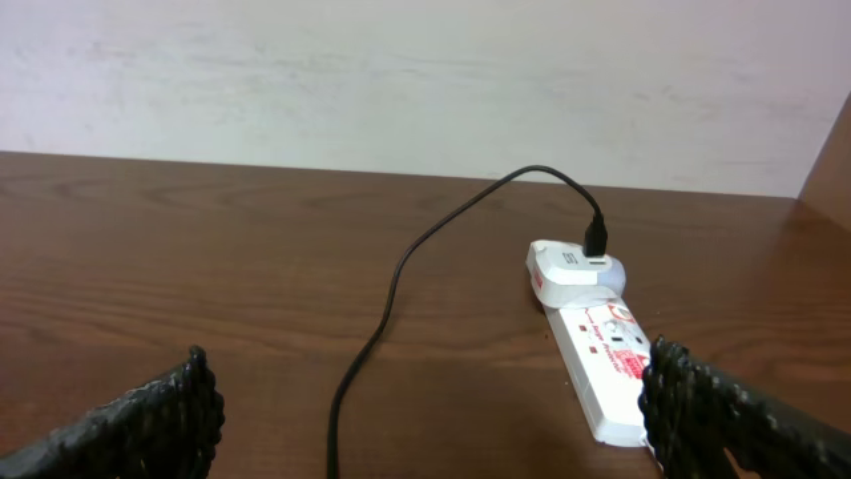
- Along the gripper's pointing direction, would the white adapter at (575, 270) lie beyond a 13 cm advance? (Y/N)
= Y
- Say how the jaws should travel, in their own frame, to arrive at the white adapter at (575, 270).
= 11.7 cm to the right, 9.0 cm down and 22.1 cm forward
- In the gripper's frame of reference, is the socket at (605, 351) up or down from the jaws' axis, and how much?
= 12.5 cm down
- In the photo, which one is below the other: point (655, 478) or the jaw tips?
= point (655, 478)
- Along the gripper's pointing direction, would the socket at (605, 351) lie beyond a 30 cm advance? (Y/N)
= N
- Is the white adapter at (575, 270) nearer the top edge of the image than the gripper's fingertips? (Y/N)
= Y
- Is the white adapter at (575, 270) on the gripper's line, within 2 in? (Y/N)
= N
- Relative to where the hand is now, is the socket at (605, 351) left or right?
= right
